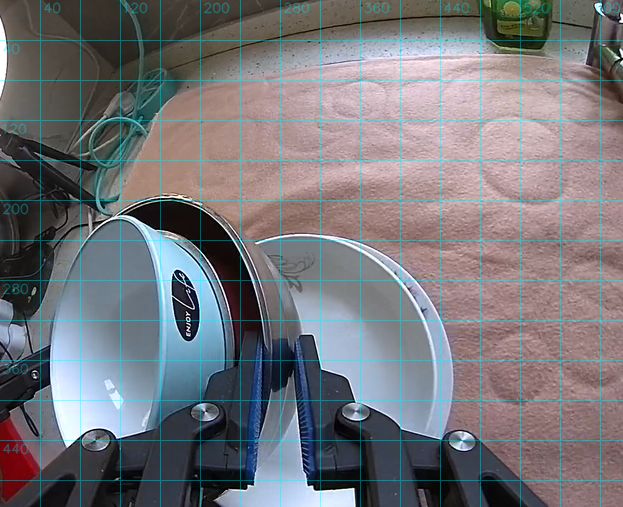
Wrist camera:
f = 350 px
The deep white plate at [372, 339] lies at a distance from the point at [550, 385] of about 131mm.
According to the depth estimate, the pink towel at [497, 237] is 226mm from the camera.
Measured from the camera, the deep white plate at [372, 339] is 208mm away.
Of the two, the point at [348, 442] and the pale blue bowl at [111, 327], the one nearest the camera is the point at [348, 442].
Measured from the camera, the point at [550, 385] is 180mm away.
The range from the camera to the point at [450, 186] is 252mm.
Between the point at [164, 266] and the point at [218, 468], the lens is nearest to the point at [218, 468].
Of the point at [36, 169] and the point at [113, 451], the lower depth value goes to the point at [113, 451].
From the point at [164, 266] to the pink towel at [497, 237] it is 218mm.
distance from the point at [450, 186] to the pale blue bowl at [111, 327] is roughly 245mm
